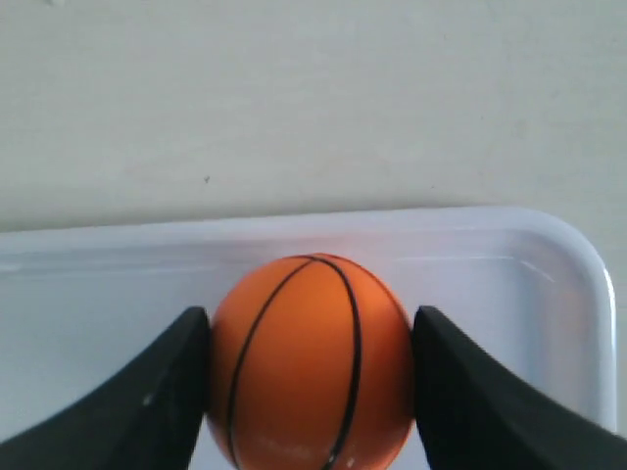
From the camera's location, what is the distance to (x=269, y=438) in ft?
0.217

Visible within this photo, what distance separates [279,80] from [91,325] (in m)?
0.105

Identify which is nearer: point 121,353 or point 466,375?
point 466,375

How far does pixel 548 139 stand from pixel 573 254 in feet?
0.118

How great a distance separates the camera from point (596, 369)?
146 mm

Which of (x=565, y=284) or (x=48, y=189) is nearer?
(x=565, y=284)

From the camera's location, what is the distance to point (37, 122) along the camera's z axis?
0.550 ft

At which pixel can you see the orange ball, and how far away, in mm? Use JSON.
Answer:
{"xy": [312, 359], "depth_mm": 97}

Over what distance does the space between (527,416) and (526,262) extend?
0.276ft

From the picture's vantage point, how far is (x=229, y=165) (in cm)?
16.1

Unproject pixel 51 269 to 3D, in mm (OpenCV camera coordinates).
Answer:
(-88, 18, 165)

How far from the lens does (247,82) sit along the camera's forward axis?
159mm

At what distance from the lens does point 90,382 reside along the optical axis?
16.8 centimetres

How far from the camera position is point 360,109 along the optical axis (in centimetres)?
15.6

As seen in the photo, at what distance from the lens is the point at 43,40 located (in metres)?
0.166

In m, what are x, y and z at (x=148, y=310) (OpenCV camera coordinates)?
(-0.055, 0.032, 0.164)

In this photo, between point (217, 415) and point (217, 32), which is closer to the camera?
point (217, 415)

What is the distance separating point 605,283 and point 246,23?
0.136 metres
